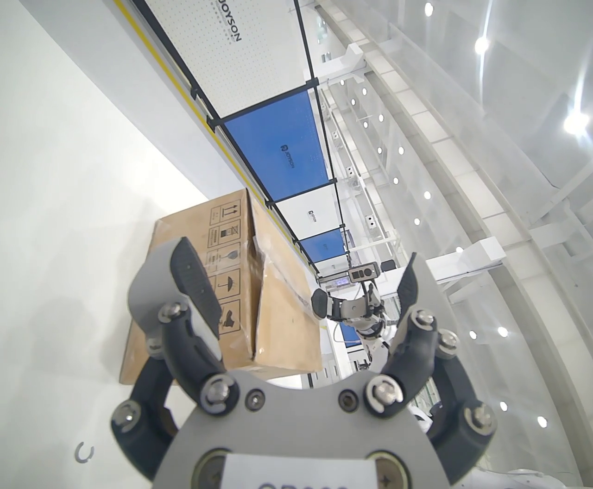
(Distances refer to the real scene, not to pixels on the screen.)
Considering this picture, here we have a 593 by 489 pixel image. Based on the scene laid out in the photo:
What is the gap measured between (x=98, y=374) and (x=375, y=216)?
7.74 meters

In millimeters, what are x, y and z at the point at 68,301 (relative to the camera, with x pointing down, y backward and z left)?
(57, -207, 234)

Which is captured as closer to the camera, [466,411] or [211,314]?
[466,411]

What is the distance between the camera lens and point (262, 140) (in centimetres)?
255.4

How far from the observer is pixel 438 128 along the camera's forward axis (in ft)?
18.33

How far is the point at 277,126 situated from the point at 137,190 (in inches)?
96.47

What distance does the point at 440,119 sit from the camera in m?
5.58

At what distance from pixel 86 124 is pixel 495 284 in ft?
23.47

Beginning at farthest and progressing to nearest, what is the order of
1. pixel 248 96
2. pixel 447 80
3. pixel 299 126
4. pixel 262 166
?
pixel 447 80 > pixel 262 166 > pixel 299 126 > pixel 248 96

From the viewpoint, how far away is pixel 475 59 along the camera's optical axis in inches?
169.55

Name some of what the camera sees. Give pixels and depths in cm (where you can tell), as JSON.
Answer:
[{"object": "ring", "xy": [85, 453]}, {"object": "box", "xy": [274, 306], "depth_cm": 27.4}]

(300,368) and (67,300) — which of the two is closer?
(67,300)

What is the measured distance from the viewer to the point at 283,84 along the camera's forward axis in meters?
2.07

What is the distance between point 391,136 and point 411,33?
106.49 inches

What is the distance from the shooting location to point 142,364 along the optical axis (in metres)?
0.23

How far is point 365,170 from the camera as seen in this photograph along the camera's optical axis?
7.75 metres

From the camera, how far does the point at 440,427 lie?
6.4cm

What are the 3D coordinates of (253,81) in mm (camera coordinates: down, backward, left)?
(-1518, -1999, 448)
